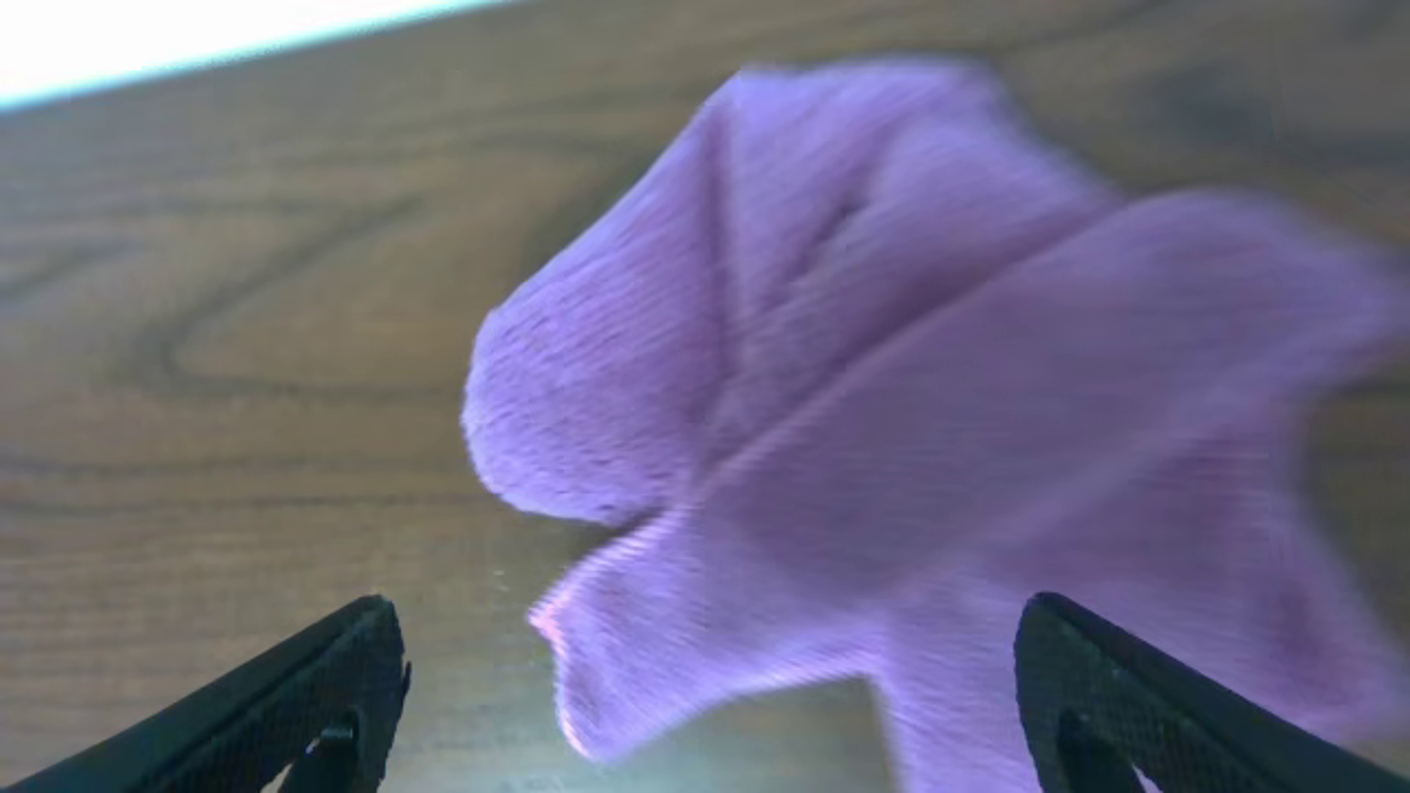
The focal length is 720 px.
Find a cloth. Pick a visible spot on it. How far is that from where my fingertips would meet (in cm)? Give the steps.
Where the fingertips would meet: at (697, 655), depth ≈ 9.5 cm
Cloth: at (884, 441), depth ≈ 16.0 cm
Forward = object depth - fingertip depth = 16.0 - 9.5 = 6.5 cm
Right of the fingertips ≈ 4.2 cm
Down from the fingertips ≈ -2.4 cm
Total distance = √(forward² + right² + down²) = √(6.5² + 4.2² + (-2.4)²) = 8.1 cm
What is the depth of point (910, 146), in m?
0.17
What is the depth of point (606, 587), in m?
0.16
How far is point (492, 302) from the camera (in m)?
0.20
